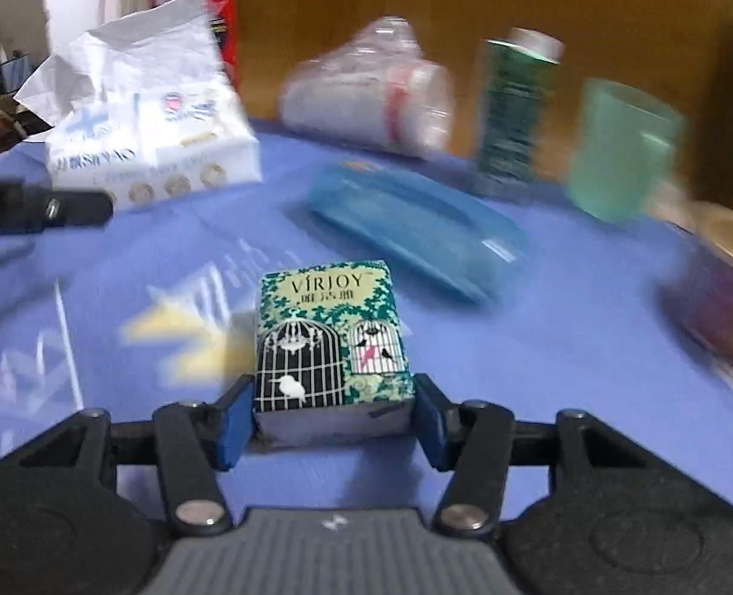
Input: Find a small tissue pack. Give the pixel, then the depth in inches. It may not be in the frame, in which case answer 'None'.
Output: (331, 343), 5.3 in
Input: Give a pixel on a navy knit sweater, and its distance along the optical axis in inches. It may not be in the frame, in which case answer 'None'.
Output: None
